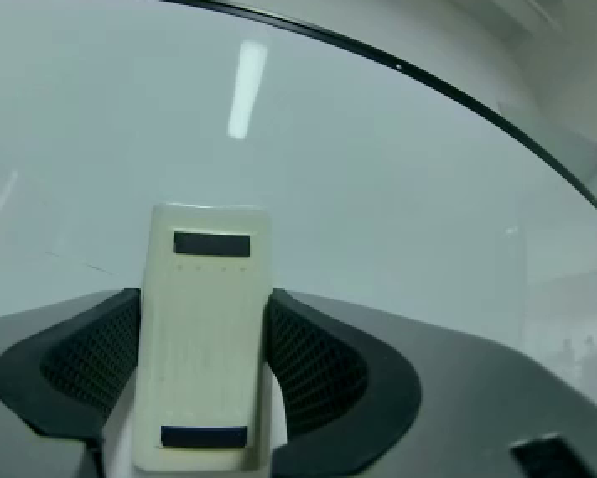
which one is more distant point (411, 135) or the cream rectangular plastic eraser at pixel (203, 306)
point (411, 135)
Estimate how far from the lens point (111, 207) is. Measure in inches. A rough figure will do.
4 inches
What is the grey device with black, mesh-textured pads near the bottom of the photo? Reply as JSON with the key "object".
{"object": "gripper"}
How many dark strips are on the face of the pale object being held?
There are two dark strips on it.
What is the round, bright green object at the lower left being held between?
The held object is rectangular and cream, not round and bright green, and it sits between two dark textured pads.
